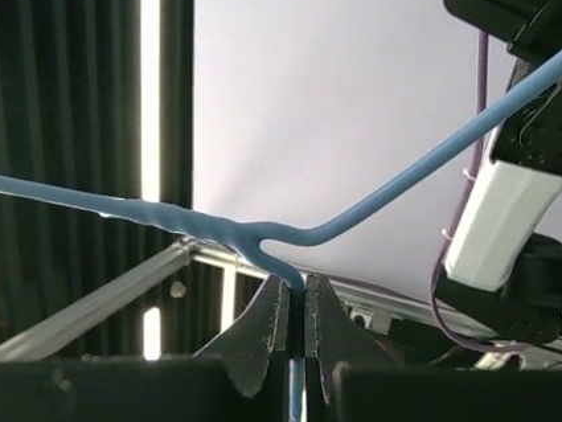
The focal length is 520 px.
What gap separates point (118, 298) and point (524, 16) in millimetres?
624

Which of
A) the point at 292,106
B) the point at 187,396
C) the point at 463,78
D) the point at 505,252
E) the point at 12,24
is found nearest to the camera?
the point at 187,396

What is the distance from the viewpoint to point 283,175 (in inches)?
34.39

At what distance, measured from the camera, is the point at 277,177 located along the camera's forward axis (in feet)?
2.89

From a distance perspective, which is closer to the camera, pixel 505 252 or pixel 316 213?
pixel 505 252

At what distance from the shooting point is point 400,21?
2.375ft

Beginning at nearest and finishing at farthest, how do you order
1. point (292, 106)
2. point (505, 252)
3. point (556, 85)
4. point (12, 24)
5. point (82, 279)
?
point (556, 85)
point (505, 252)
point (292, 106)
point (12, 24)
point (82, 279)

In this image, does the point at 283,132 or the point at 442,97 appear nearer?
the point at 442,97

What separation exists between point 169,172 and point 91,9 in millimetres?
993

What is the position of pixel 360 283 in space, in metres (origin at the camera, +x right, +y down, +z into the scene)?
(0.135, 0.123, 0.868)

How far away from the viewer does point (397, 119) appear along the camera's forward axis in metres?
0.77

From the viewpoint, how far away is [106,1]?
2861mm

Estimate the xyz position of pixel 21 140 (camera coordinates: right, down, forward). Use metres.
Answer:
(-1.274, -0.344, 2.624)

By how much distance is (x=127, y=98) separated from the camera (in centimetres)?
311.5

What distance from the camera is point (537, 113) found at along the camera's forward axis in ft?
0.92

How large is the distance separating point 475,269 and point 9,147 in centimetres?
268.6

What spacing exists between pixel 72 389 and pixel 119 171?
10.883 ft

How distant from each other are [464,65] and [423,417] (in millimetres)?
747

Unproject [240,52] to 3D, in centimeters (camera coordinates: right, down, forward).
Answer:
(-6.5, -25.5, 84.2)

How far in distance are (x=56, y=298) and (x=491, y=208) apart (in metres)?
2.92

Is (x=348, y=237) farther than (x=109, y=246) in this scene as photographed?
No

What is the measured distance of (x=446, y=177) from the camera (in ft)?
2.48

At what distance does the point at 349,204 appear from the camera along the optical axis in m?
0.84
